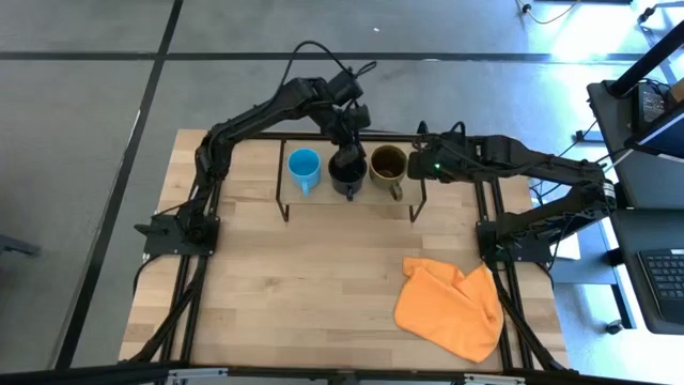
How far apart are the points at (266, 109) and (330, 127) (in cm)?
15.4
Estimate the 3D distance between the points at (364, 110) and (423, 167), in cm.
18.8
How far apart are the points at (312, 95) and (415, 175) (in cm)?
29.0
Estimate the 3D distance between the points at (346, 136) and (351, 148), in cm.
5.0
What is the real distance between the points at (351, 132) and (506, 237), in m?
0.51
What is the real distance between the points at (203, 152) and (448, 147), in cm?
51.6
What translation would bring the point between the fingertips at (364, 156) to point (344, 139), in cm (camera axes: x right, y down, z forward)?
-5.3, -3.2, -7.8
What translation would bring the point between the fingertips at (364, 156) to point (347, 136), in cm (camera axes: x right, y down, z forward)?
-4.6, -4.0, -8.0
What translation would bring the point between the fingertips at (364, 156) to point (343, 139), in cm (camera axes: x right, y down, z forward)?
-5.6, -3.2, -7.8
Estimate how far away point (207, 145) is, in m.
0.75
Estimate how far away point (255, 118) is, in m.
0.69
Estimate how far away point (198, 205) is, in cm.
85.9
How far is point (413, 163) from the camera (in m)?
0.77
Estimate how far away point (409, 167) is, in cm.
78.5
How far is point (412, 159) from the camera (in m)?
0.78
